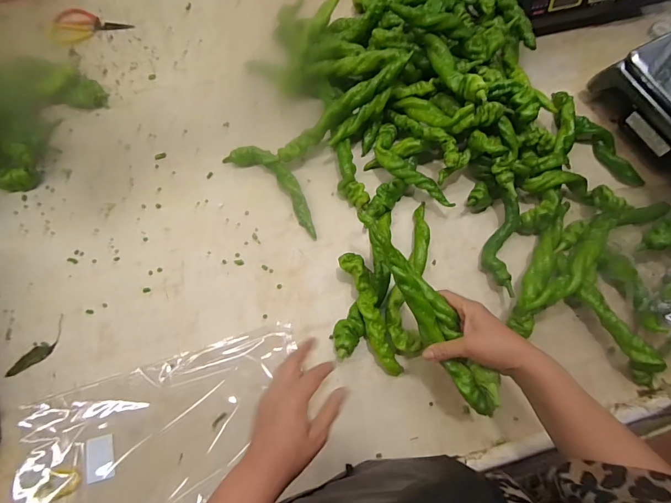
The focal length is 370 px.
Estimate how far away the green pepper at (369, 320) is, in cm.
57.7
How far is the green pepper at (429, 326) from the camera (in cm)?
46.4
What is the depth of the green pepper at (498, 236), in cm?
61.3
